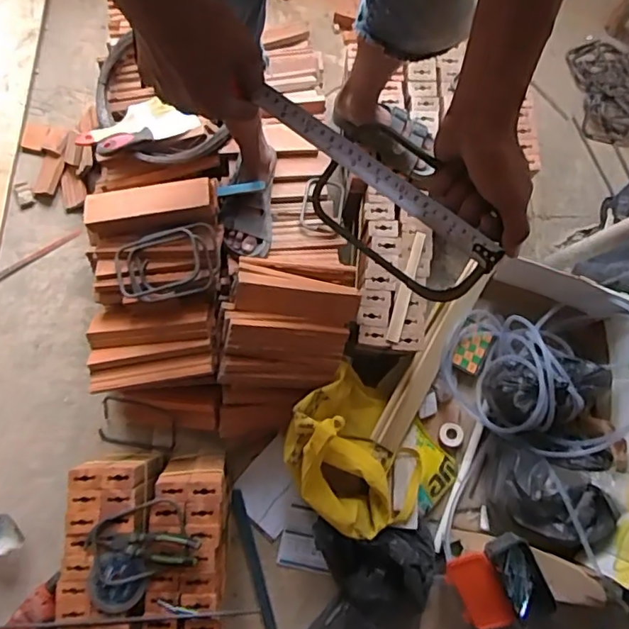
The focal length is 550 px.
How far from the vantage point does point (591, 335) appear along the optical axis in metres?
1.301

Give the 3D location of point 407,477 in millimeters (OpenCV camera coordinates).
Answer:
(200, 349, 1237)

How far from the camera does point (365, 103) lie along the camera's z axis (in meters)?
1.049

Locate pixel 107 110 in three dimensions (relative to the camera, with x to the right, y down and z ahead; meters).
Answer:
(-0.416, -0.411, 1.055)

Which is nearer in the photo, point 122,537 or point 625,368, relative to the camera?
point 122,537

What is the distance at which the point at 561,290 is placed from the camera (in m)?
1.213

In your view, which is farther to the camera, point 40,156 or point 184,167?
point 40,156

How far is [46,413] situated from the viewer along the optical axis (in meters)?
1.254

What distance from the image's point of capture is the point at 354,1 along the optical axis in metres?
1.443

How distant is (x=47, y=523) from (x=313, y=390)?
0.639 meters

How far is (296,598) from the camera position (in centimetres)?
123.7

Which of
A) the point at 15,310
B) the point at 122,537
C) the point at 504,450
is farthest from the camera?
the point at 15,310

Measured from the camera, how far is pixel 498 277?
4.227ft

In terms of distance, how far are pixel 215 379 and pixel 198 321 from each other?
5.22 inches

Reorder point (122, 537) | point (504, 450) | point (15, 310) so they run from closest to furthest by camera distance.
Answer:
point (122, 537)
point (504, 450)
point (15, 310)

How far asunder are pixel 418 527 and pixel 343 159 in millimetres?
970

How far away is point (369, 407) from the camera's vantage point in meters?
1.207

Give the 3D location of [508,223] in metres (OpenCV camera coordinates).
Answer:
(0.158, -0.075, 0.446)

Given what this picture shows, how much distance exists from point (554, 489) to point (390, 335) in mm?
453

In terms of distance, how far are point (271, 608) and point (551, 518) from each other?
60.8 centimetres

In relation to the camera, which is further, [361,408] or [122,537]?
[361,408]

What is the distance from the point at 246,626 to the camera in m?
1.215

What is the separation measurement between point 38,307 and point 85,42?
73.1 cm
